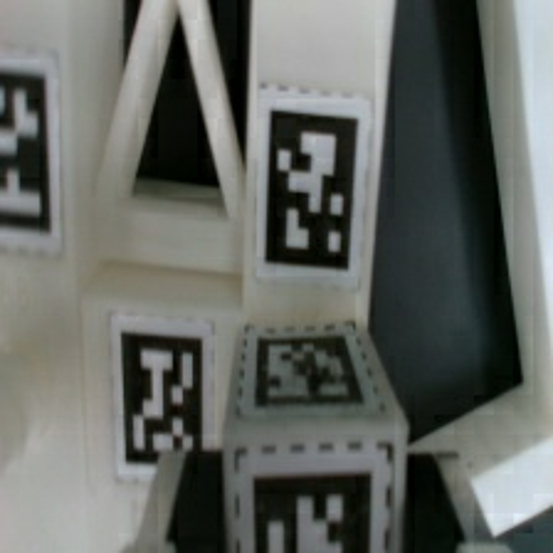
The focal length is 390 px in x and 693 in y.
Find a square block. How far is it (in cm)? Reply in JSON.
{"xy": [314, 430], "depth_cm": 6.5}
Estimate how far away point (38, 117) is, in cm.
9.3
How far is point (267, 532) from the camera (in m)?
0.07
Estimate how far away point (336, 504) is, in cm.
6.6
